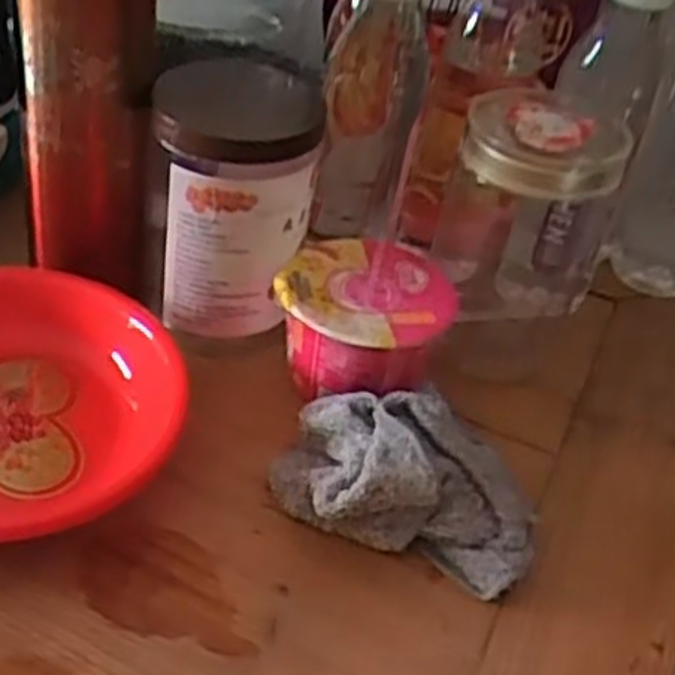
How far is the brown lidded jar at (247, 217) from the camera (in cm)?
57.6
